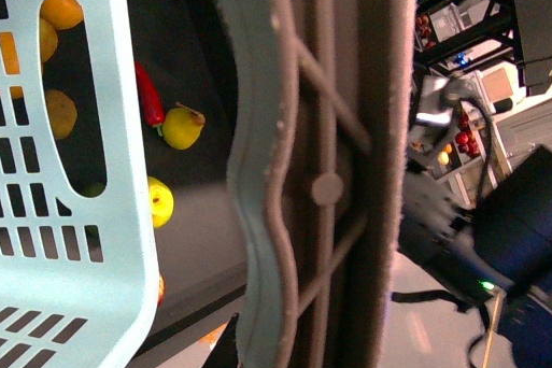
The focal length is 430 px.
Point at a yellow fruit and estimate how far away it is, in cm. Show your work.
Pixel: (183, 125)
Opposite edges: (173, 147), (190, 108)
Apparent size = √((190 − 173)² + (147 − 108)²) = 43 px
Actual size ≈ 6.9 cm
Distance = focal length × actual size ÷ apparent size = 430 × 6.9 ÷ 43 = 69.0 cm
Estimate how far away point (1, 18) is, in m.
0.225
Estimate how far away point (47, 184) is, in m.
0.256
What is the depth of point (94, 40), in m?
0.213
